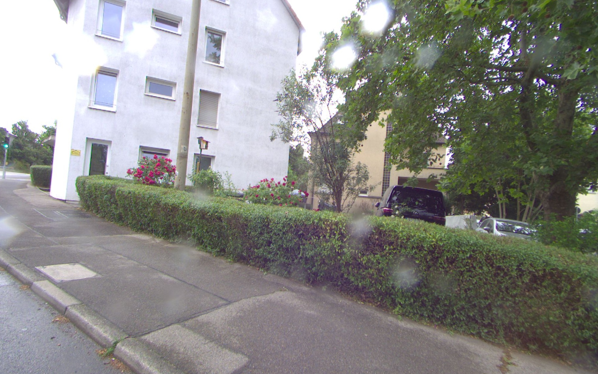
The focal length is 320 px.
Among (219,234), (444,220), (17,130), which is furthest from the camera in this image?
(17,130)

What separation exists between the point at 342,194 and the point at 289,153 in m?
8.48

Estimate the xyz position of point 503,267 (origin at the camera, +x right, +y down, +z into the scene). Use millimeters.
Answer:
(2082, 785, 3251)

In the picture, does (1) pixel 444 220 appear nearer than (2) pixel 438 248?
No

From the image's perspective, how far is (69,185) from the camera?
12.1m

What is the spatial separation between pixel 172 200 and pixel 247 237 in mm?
2247

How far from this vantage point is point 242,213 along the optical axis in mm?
5476

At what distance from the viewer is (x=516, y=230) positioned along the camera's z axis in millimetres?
11620

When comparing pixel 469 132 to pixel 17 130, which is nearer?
pixel 469 132

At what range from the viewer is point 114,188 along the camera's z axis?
28.0 feet

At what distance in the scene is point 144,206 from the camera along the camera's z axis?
739cm

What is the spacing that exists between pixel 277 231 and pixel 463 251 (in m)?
2.60

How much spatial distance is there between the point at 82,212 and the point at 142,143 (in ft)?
12.7

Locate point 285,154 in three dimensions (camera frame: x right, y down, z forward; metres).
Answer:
(-0.66, -1.51, 15.56)

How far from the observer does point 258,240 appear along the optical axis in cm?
525

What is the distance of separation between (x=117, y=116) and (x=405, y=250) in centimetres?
1284

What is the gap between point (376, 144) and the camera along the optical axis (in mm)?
26562

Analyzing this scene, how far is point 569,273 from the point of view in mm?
2980

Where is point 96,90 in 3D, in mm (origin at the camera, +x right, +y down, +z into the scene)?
(-8021, -3649, 12796)

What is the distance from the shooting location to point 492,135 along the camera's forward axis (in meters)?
6.82

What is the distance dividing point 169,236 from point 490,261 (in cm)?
611

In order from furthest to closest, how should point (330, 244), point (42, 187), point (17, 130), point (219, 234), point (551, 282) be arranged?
point (17, 130) → point (42, 187) → point (219, 234) → point (330, 244) → point (551, 282)
